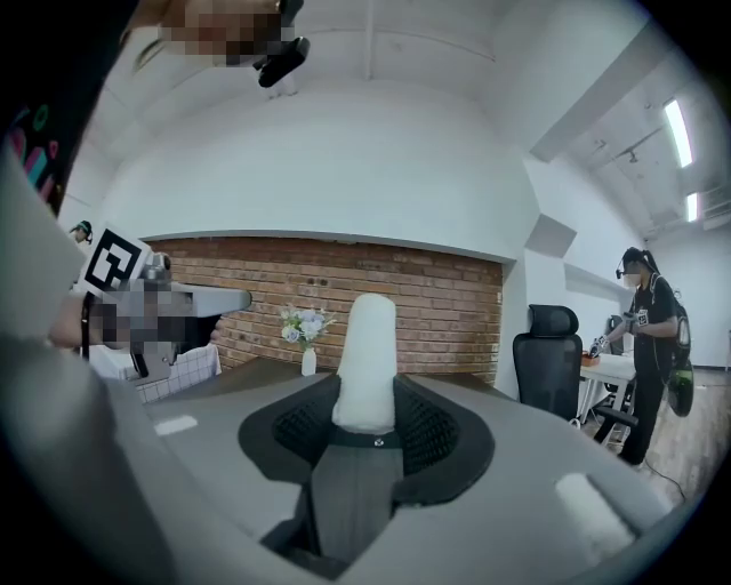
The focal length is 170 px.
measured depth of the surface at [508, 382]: 71.4 cm
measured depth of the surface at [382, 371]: 10.5 cm
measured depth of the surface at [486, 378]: 82.7 cm
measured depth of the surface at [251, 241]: 88.6 cm
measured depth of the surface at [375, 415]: 9.3 cm
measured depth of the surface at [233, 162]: 79.8 cm
